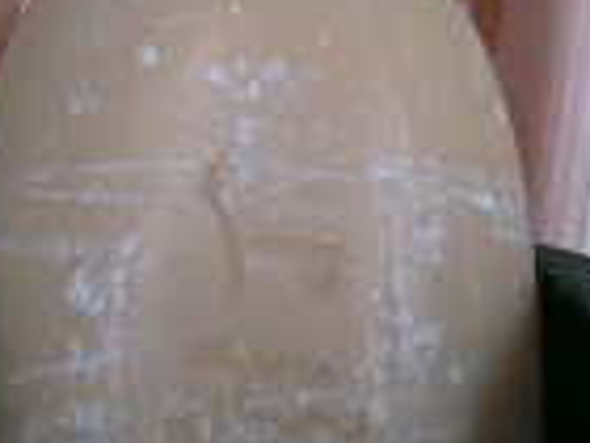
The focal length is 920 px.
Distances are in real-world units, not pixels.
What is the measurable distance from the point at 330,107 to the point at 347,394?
2.4 centimetres

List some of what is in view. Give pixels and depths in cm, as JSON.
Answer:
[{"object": "peach soap bar", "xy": [246, 331], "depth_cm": 7.4}, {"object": "pink soap dish", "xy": [562, 14], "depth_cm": 12.3}]

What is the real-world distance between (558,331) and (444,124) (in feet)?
0.076

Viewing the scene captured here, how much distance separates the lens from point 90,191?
0.076 meters

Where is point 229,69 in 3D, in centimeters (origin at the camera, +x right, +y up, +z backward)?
(-0.6, 1.3, -8.0)

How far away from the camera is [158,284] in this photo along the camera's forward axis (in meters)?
0.074

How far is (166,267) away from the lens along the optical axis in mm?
74

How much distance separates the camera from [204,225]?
0.075 metres

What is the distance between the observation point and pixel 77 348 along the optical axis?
73 mm

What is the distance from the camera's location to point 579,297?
89mm

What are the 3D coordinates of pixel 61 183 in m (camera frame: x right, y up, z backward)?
(-0.020, 0.003, -0.077)

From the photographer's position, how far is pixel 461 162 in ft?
0.274

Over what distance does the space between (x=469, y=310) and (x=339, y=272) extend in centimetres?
1.3

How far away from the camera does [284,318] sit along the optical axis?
7.5cm

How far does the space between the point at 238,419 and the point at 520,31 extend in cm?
7.6
